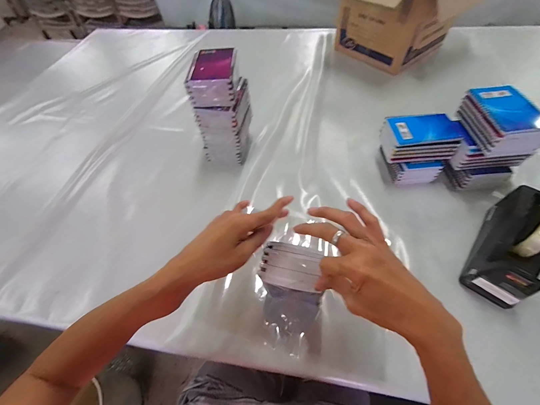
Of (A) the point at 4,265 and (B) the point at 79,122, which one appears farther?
(B) the point at 79,122

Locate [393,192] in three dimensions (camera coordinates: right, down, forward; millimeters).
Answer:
(298, -25, 570)

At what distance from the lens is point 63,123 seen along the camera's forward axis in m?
0.808

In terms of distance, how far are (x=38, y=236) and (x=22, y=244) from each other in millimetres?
45

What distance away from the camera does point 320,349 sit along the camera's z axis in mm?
398

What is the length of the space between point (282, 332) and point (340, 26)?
40.74 inches

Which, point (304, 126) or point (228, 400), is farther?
point (304, 126)

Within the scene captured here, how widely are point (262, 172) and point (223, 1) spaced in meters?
1.315

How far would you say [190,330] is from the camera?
0.419 metres

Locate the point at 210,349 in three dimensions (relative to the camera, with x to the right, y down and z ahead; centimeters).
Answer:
(-10.3, 25.6, 41.2)

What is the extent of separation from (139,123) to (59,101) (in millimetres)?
409

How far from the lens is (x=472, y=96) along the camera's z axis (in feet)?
1.555

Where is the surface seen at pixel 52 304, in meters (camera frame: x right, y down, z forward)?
(-0.431, 0.202, 0.469)

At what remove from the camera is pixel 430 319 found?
19.9cm

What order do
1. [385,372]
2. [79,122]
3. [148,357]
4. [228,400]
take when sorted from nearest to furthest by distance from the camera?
[385,372] < [228,400] < [79,122] < [148,357]

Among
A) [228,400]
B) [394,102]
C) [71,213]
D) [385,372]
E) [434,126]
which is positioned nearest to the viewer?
[385,372]

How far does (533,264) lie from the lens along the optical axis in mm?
375

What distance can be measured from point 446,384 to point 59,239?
701 millimetres

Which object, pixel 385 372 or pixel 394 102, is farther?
pixel 394 102

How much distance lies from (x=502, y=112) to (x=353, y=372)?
53.3 cm

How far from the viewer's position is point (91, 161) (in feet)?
2.191

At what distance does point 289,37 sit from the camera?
41.71 inches

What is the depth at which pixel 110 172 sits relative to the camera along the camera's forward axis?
0.643 m
